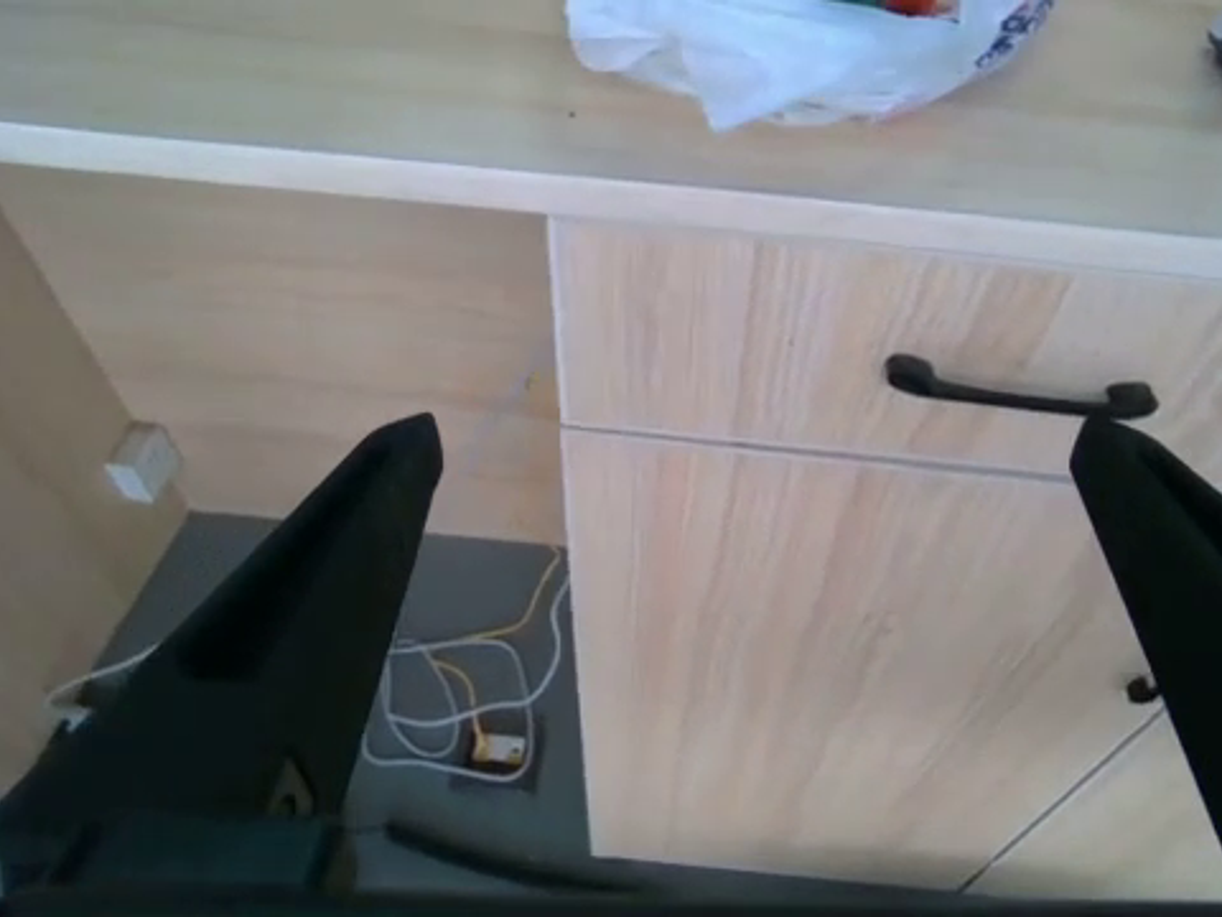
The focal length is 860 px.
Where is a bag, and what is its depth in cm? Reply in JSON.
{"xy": [790, 62], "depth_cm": 31.5}
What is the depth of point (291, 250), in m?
0.980
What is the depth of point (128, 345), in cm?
110.8
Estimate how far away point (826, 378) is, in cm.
41.8
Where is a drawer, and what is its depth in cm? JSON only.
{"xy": [734, 332], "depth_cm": 40.1}
